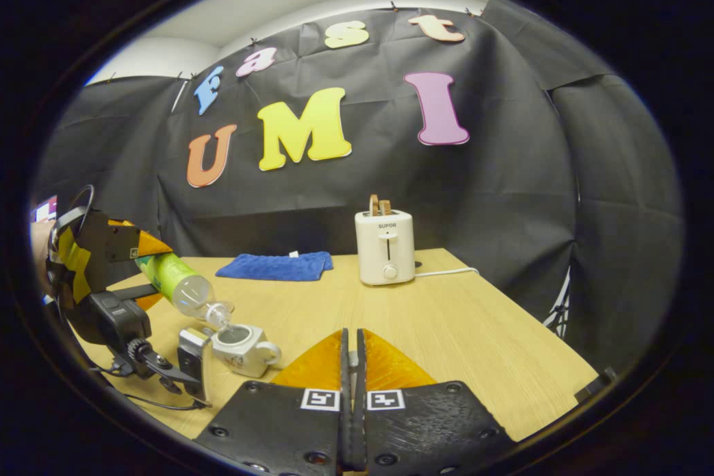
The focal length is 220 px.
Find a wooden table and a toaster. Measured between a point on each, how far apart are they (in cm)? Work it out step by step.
Wooden table: at (463, 325), depth: about 25.9 cm
Toaster: at (385, 246), depth: about 43.5 cm
Difference in the image plane: about 15.2 cm
Depth difference = 43.5 - 25.9 = 17.6 cm
Total distance = sqrt(difference in the image plane^2 + depth difference^2) = sqrt(15.2^2 + 17.6^2) = 23.3 cm
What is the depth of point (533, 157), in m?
0.451
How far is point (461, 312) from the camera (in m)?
0.296
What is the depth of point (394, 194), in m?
0.630
